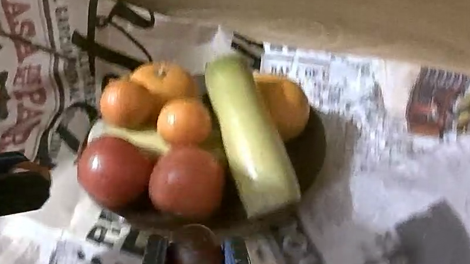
### If the yellow-green cucumber-like fruit @ (259, 161) were moved slightly rightward in the frame, would it get farther from the newspaper @ (451, 222) in the image?
no

### If a sonar at the camera pinged, whose echo would come back first, the small dark red fruit @ (193, 254) or the yellow-green cucumber-like fruit @ (259, 161)?
the small dark red fruit

### If the yellow-green cucumber-like fruit @ (259, 161) tows the newspaper @ (451, 222) behind it, which way is the pair heading in the image, left or right?
left

### Suppose a sound pulse were emitted from the camera. Which would it hit sooner, the yellow-green cucumber-like fruit @ (259, 161) or the small dark red fruit @ (193, 254)?
the small dark red fruit

